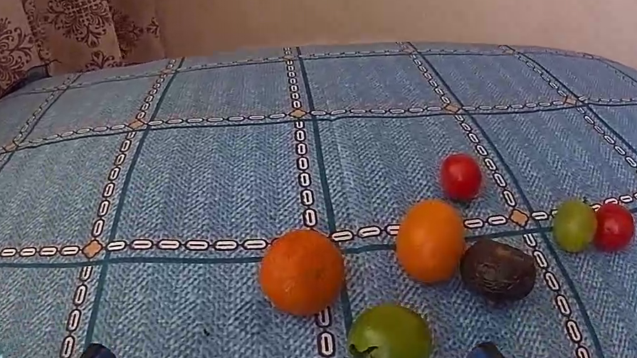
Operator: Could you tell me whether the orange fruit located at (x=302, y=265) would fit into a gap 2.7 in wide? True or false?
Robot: True.
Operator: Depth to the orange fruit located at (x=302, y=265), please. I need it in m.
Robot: 0.186 m.
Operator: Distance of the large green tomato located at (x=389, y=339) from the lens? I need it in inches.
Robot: 6.3 in.
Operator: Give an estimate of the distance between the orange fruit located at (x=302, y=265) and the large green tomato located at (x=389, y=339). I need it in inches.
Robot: 1.9 in.
